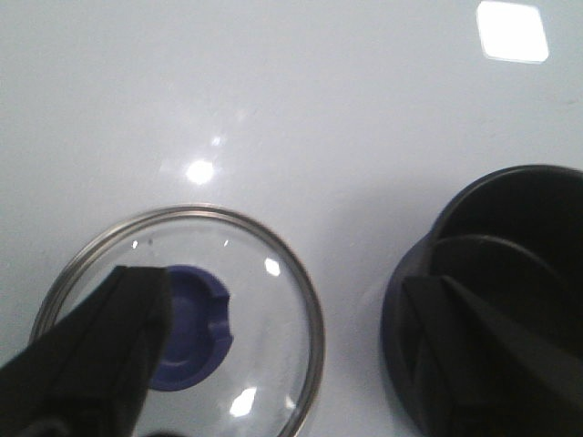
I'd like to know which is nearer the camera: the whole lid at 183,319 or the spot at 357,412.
The whole lid at 183,319.

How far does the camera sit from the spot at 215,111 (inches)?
Approx. 13.9 inches.

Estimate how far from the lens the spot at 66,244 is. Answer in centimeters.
Approx. 29.5 centimeters.

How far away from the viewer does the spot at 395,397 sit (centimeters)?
Approx. 28.2 centimeters.

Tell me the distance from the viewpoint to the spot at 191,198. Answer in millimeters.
Approx. 321 millimeters.

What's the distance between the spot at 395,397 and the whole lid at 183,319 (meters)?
Approx. 0.143 meters.

